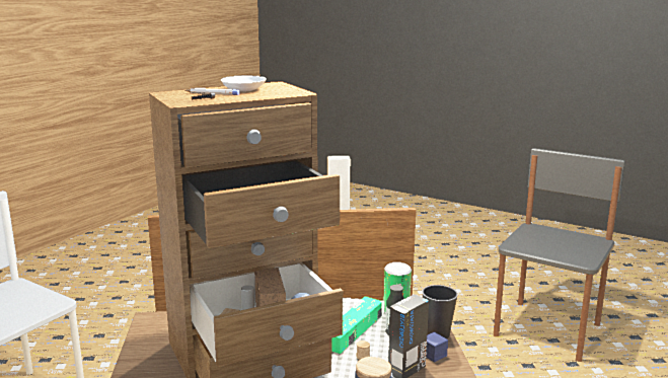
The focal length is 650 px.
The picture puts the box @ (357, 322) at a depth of 1.55 metres.
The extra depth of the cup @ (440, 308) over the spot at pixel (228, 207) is 0.38 metres.
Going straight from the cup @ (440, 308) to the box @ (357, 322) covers 0.20 metres.
